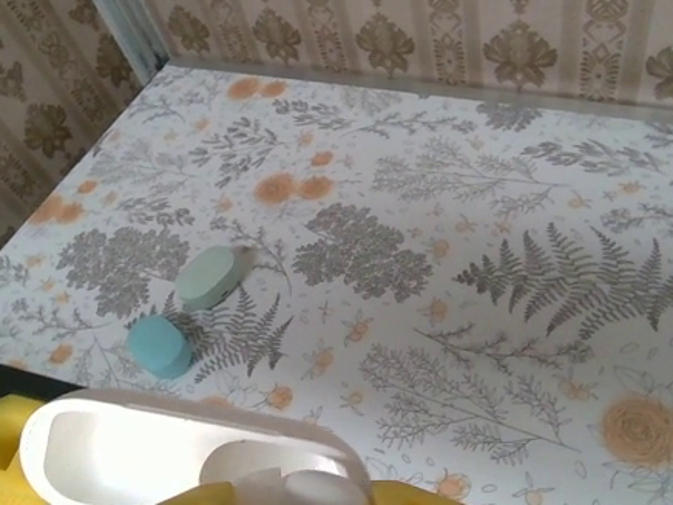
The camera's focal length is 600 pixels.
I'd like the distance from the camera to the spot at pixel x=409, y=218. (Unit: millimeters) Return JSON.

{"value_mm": 524}

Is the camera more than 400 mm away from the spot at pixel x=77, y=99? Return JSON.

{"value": true}

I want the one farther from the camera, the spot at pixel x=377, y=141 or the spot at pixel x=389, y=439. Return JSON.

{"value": "spot at pixel x=377, y=141"}

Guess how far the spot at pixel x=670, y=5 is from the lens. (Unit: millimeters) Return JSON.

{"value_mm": 490}

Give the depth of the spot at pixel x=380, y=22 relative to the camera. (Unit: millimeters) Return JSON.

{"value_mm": 634}

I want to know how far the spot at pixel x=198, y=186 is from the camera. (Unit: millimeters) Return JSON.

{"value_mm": 621}

